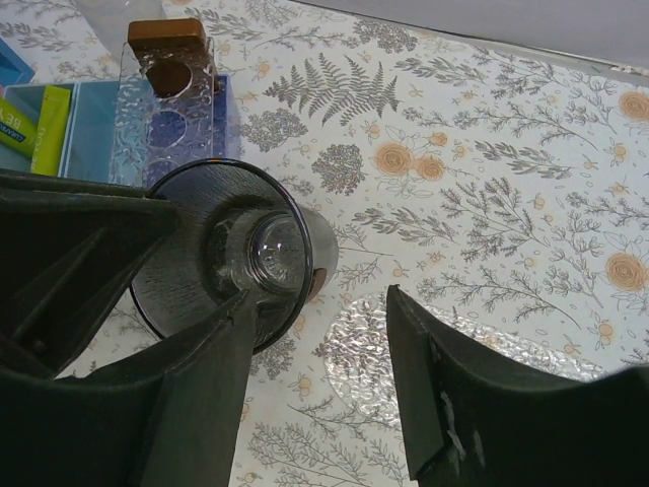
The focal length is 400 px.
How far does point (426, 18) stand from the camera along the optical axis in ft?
1.633

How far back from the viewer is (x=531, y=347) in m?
0.378

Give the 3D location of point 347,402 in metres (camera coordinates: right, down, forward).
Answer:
(0.021, 0.143, 0.367)

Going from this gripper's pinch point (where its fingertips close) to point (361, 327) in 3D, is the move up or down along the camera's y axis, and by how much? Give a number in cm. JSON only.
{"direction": "down", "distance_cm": 5.8}

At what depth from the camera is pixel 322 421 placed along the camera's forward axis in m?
0.363

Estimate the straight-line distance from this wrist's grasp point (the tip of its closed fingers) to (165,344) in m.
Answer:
0.067

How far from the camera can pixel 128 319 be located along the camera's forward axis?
0.392 metres

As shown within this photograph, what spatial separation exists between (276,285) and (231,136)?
0.743 feet

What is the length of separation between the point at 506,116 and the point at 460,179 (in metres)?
0.100

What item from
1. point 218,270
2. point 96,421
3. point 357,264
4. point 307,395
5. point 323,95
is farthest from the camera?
point 323,95

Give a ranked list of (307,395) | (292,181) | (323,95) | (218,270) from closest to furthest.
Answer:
(218,270) < (307,395) < (292,181) < (323,95)

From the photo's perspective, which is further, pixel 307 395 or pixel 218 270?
pixel 307 395

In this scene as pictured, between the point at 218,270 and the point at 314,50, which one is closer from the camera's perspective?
the point at 218,270

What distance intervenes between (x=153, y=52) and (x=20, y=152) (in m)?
0.182

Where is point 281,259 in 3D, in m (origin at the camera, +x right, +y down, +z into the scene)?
(-0.024, 0.006, 0.224)

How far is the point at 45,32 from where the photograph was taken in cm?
49.8

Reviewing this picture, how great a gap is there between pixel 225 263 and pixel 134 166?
136 millimetres

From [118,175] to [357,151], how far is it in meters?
0.247

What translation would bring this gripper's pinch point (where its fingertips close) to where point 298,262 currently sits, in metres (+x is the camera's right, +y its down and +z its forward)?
(-0.013, -0.011, 0.068)

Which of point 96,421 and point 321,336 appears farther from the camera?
point 321,336

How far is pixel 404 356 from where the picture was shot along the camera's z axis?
0.393 feet

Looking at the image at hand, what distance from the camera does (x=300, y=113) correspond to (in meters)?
0.458

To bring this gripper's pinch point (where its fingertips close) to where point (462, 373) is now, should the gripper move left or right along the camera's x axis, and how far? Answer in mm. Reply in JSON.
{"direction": "right", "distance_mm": 27}

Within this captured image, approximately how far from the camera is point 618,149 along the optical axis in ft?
1.436

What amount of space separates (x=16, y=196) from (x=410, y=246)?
0.344 meters

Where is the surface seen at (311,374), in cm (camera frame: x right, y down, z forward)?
(-1.2, 11.9, 37.5)

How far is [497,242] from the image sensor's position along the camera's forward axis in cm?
40.9
